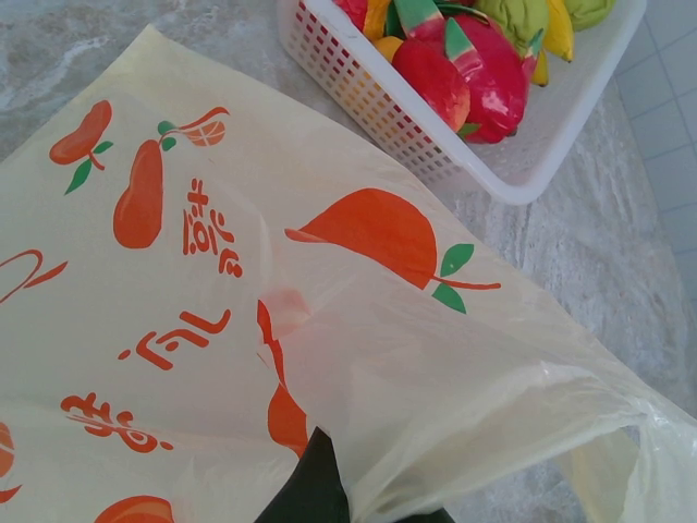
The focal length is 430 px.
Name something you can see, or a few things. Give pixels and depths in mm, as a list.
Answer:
- plastic bag (218, 327): 225 mm

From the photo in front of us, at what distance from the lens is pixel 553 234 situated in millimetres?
459

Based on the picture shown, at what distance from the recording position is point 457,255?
14.6 centimetres

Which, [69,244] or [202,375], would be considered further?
[69,244]

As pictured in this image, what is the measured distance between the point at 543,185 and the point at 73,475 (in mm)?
343

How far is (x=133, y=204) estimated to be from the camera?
0.24 meters

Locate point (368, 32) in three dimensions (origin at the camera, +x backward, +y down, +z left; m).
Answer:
(-0.342, -0.186, -0.017)

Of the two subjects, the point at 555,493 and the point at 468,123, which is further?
the point at 555,493

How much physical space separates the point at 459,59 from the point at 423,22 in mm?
48

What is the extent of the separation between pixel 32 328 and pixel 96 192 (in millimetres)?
85

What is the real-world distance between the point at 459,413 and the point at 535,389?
0.071 ft

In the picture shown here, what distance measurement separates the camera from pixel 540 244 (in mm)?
448

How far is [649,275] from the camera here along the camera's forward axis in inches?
20.43

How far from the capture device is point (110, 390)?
234 millimetres

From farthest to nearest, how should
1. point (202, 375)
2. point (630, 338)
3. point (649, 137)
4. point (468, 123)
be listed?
1. point (649, 137)
2. point (630, 338)
3. point (468, 123)
4. point (202, 375)

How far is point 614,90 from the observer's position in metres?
0.57

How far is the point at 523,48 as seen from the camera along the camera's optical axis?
1.242 ft

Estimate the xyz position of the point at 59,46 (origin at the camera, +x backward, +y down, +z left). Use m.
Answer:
(-0.289, -0.149, 0.197)
